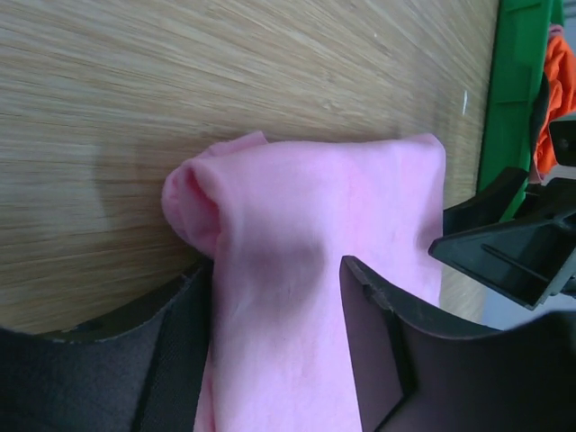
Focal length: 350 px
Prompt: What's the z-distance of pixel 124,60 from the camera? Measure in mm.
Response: 114 millimeters

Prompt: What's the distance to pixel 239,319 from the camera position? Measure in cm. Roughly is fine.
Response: 13 centimeters

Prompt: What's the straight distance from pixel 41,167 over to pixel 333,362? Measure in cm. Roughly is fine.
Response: 15 centimeters

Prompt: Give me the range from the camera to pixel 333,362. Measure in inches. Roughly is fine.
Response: 7 inches

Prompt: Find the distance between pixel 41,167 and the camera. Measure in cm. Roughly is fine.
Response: 10 centimeters

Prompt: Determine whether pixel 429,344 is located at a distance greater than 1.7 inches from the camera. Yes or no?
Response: yes

